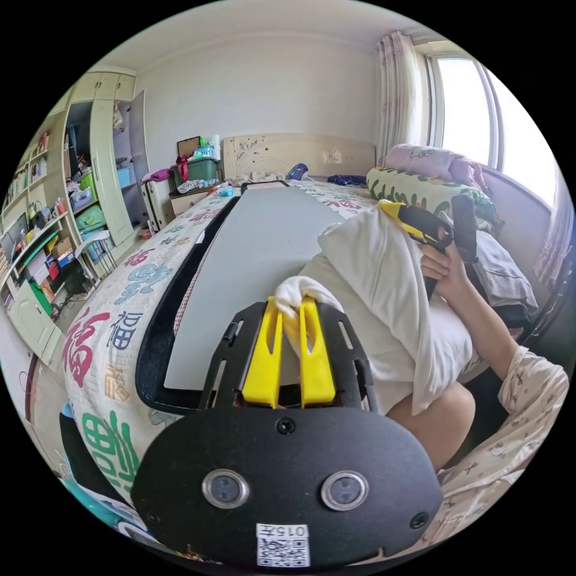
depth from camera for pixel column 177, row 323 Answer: 395 mm
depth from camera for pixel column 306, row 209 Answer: 1084 mm
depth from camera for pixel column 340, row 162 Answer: 2650 mm
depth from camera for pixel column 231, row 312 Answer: 427 mm
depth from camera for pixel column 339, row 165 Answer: 2686 mm
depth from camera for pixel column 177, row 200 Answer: 2119 mm
